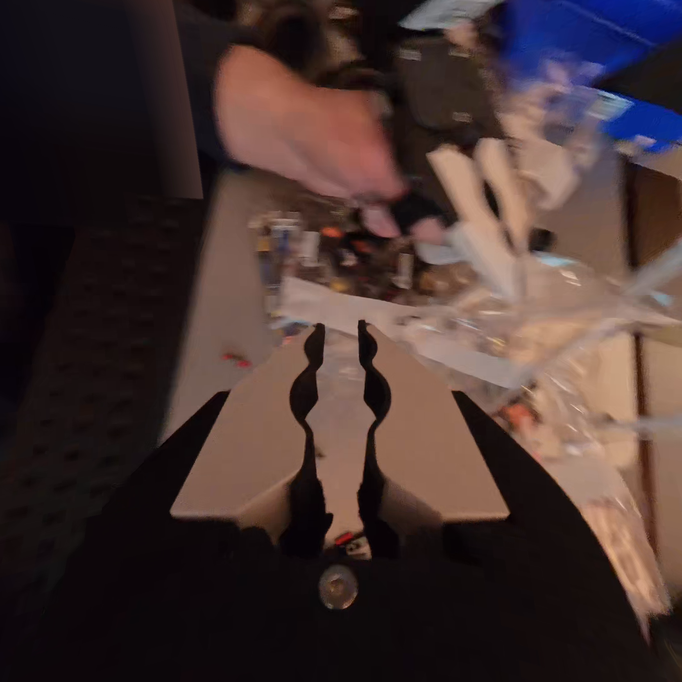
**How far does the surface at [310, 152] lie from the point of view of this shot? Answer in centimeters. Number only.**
23.3

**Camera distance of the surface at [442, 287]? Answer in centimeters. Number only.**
35.5

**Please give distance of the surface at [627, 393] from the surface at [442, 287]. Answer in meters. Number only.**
0.257

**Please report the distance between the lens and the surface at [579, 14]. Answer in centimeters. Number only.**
35.7

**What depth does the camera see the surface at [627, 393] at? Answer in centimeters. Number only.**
38.2

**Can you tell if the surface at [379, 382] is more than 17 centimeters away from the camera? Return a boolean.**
false

